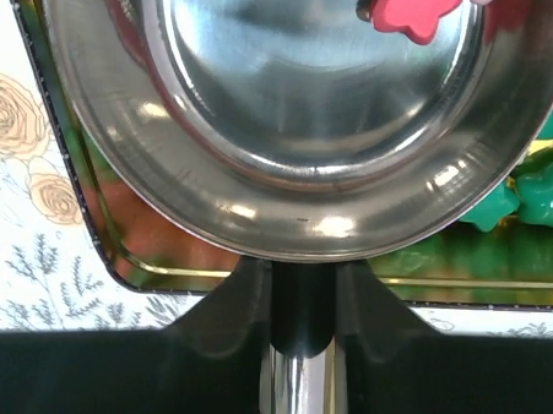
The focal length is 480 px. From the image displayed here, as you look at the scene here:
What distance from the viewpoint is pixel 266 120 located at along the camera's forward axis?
13.5 cm

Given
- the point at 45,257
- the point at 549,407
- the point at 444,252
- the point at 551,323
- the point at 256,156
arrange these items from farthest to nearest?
the point at 45,257 > the point at 551,323 > the point at 444,252 > the point at 256,156 > the point at 549,407

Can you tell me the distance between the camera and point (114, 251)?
6.58 inches

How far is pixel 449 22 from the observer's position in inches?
5.04

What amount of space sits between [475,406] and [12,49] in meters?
0.204

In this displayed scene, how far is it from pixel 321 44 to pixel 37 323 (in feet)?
0.732

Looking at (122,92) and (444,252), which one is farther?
(444,252)

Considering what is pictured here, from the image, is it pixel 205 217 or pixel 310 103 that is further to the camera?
pixel 310 103

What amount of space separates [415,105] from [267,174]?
46 millimetres

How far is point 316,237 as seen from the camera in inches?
4.45

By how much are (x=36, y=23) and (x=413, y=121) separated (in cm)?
10.7

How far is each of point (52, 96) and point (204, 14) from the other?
0.165ft

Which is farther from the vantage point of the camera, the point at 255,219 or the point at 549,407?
the point at 255,219

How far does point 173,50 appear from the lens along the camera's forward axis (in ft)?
0.434

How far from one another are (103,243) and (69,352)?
0.135m

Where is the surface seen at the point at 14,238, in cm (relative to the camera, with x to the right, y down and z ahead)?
(-12.4, 1.5, 23.8)

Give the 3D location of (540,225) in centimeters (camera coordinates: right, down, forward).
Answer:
(9.6, 0.7, 16.9)

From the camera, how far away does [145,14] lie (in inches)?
4.98

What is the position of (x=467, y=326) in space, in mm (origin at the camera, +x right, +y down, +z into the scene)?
(86, 54, 212)

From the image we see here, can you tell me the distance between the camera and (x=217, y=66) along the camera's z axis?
13.5cm

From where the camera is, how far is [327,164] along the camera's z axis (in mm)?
131

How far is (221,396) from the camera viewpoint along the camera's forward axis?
0.050 meters

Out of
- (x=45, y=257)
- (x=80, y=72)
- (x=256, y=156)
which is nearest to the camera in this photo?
(x=80, y=72)
